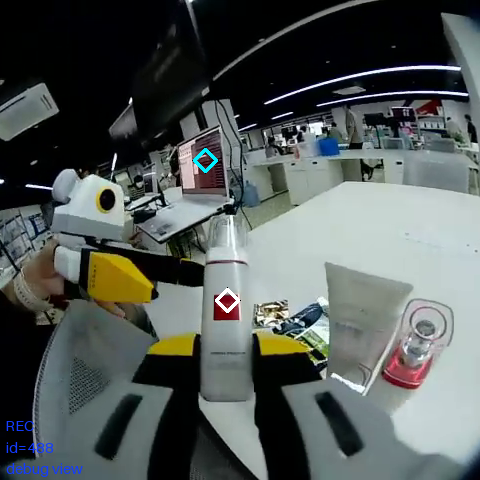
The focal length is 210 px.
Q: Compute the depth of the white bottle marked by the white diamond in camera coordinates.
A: 11.0 cm.
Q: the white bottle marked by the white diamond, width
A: 2.6 cm.
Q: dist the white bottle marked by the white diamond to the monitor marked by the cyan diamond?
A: 63.0 cm.
